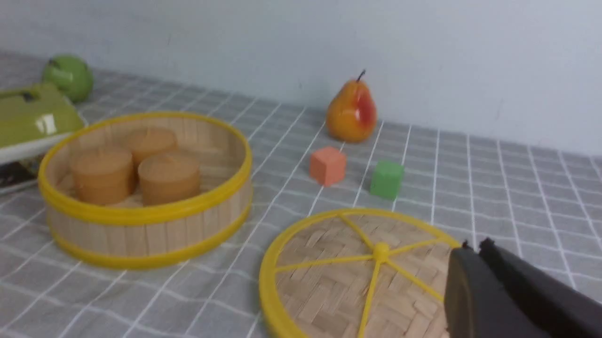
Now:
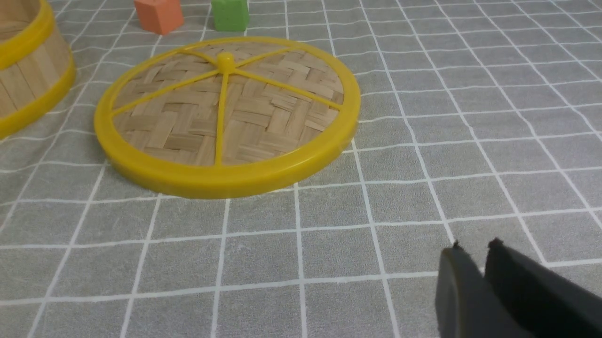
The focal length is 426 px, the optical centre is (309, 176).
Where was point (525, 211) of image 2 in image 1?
out of view
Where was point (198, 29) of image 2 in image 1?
[354, 188]
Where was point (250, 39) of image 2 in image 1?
[400, 216]
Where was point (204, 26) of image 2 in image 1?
[359, 186]
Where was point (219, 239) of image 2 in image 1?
out of view
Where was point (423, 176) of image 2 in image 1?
out of view
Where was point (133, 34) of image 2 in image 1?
[301, 179]
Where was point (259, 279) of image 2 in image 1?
out of view
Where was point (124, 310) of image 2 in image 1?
out of view
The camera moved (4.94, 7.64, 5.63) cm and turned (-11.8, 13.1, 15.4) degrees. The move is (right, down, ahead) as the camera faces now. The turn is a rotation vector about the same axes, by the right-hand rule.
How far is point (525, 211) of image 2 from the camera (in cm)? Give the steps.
In image 1: out of view, so can't triangulate
Depth by eye: about 28.9 cm
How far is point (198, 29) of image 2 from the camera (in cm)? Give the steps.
In image 1: (354, 188)
Lens distortion: small
Without the rotation = (354, 188) rotated by (11.8, -13.1, -15.4) degrees = (247, 101)
Shift in y = 101 - 29 = 72 px
Pixels from centre = 101 - 176 = -75 px
Depth = (focal length * move down - pixels from centre * move ahead) / shift = (426 * 7.64 - (-75) * 5.63) / 72 = (3254.64 - (-422.25)) / 72 = 3676.89 / 72 = 51.1 cm
